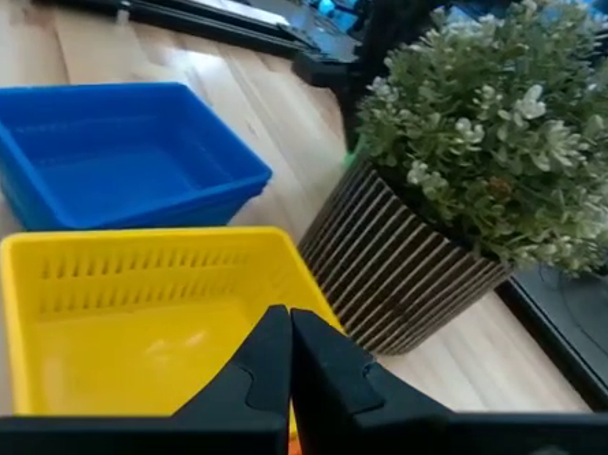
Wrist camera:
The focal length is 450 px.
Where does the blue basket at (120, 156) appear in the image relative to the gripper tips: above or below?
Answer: The blue basket at (120, 156) appears above the gripper tips in the image.
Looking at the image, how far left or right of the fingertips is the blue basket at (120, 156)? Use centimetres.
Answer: Probably 11 cm left.
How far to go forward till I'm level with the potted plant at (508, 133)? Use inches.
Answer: Close to 5 in.
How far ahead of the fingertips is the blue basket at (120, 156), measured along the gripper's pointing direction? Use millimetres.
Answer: Looks like 261 mm.
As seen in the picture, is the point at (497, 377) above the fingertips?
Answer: No.
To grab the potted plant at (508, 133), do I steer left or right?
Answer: The potted plant at (508, 133)? right.
